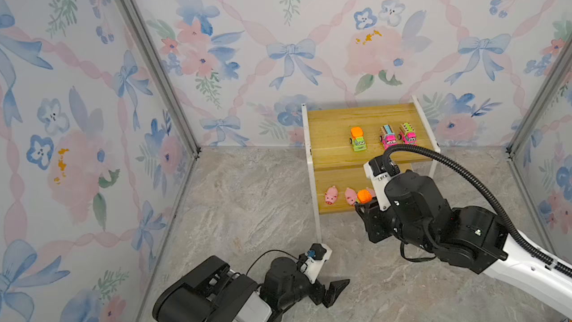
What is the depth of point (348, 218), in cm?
104.1
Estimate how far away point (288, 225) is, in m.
1.024
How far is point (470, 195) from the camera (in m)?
1.098
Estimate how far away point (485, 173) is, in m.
1.154
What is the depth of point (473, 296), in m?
0.893
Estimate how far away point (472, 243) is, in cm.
43.7
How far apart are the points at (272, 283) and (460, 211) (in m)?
0.417
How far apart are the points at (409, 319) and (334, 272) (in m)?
0.231
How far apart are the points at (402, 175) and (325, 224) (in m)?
0.556
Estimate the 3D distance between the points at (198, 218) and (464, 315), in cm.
81.6
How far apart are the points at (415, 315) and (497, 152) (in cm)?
69.6
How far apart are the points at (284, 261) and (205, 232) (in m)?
0.384
